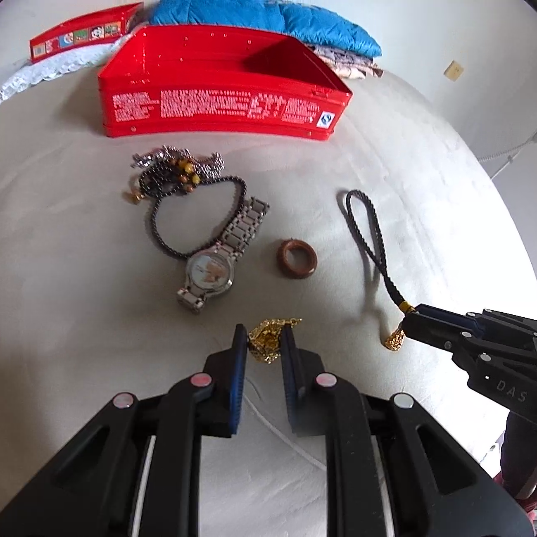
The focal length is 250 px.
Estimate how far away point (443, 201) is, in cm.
28.5
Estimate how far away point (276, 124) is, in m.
0.227
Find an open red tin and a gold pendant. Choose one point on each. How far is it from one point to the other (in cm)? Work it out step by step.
Open red tin: pixel (221, 82), depth ≈ 17.0 cm
Gold pendant: pixel (267, 339), depth ≈ 12.5 cm
Gap in the image plane ≈ 19.9 cm
Depth gap = 17.0 - 12.5 = 4.5 cm
Total distance = √(gap in the image plane² + depth gap²) = √(19.9² + 4.5²) = 20.4 cm
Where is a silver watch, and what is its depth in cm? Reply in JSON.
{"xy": [216, 264], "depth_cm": 16.0}
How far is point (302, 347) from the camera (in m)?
0.156
